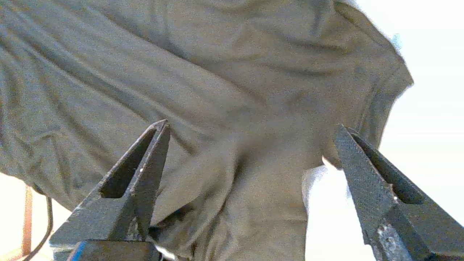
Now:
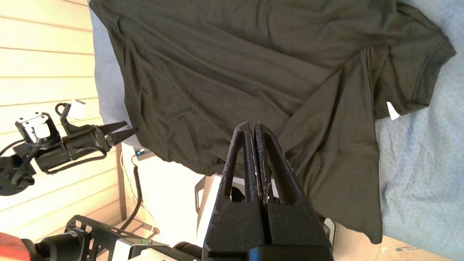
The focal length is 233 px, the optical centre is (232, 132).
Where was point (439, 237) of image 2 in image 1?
out of view
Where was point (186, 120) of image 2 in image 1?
[55, 143]
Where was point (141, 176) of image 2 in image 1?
hidden
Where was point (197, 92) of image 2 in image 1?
[70, 103]
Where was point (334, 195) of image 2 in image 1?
out of view
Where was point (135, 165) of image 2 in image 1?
hidden
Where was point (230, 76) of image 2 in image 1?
[112, 84]
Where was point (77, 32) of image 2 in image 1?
out of view
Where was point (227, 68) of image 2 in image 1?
[109, 72]
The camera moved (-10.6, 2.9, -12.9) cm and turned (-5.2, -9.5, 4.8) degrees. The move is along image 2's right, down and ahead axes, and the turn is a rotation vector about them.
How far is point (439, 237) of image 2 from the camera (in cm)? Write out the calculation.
Same point in image 1: out of view, so can't triangulate
Depth by eye: about 36.2 cm
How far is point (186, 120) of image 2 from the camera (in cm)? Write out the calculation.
Same point in image 1: (55, 143)
Lens distortion: small
Without the rotation = (55, 143) rotated by (5.2, 9.5, -4.8) degrees = (110, 134)
Shift in x = 110 - 186 = -76 px
Pixels from centre = 110 - 232 = -122 px
Depth = (focal length * move right - pixels from centre * move ahead) / shift = (233 * (-10.6) - (-122) * (-12.9)) / (-76) = (-2469.8 - 1573.8) / (-76) = -4043.6 / (-76) = 53.2 cm
